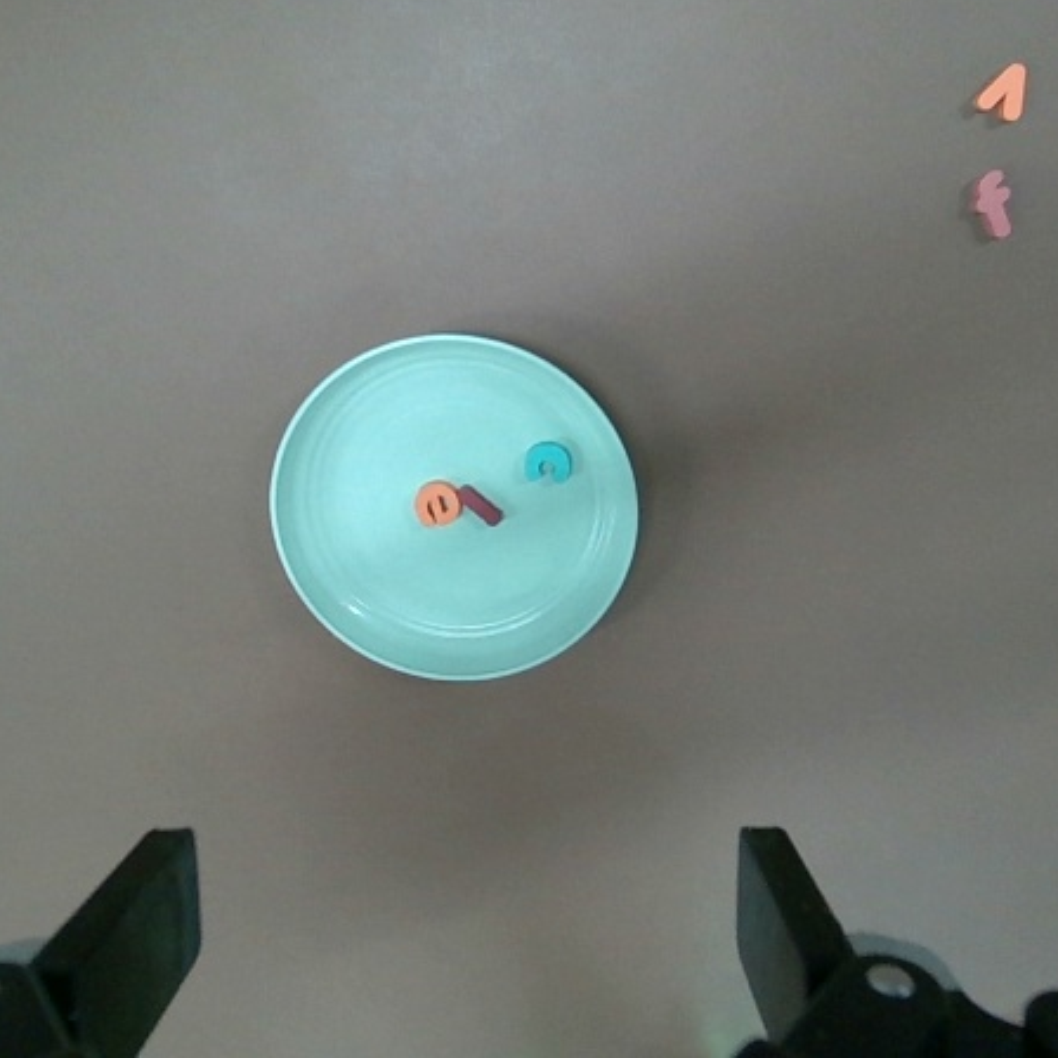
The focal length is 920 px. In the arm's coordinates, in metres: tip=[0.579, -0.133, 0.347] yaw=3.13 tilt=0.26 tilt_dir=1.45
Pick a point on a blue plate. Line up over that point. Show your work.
Blue plate: at (466, 598)
Where the gripper would land: (527, 396)
Error right in the image ~ -0.037 m
Error up in the image ~ -0.117 m
Image right, in the arm's axes = (cos(yaw), sin(yaw)) = (cos(3.13), sin(3.13)) = (-1.000, 0.012)
Image up, in the arm's axes = (-sin(yaw), cos(yaw)) = (-0.012, -1.000)
Move = error right * image right + error up * image up = -0.037 * (-1.000, 0.012) + (-0.117) * (-0.012, -1.000) = (0.038, 0.117) m
New position = tip + move = (0.579, -0.133) + (0.038, 0.117) = (0.617, -0.016) m
Length of the move = sqrt(0.038**2 + 0.117**2) = 0.123 m
Lined up before the move (within 0.02 m)? 0.123 >= 0.02, so no
